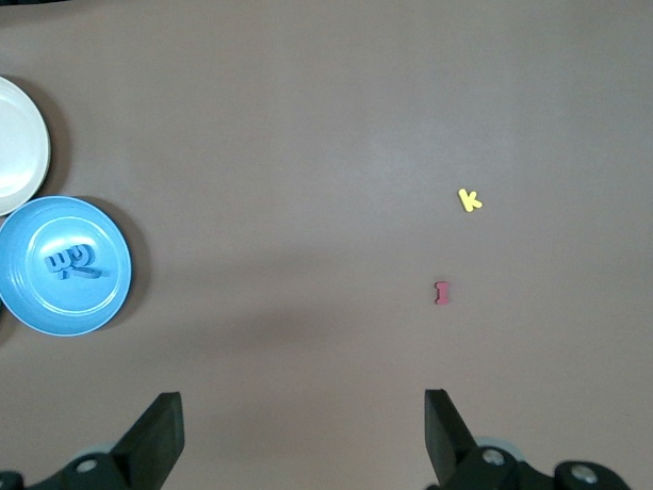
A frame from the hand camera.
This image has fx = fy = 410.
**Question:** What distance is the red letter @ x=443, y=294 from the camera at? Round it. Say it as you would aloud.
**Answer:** Twenty-three inches.

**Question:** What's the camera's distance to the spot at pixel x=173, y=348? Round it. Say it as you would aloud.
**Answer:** Twenty-four inches.

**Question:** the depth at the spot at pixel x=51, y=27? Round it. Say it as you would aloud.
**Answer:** Twenty-three inches.

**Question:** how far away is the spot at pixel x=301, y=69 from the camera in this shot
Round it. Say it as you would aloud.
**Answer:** Twenty-two inches.

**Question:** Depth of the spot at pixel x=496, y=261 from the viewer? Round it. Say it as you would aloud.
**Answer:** Twenty-three inches.

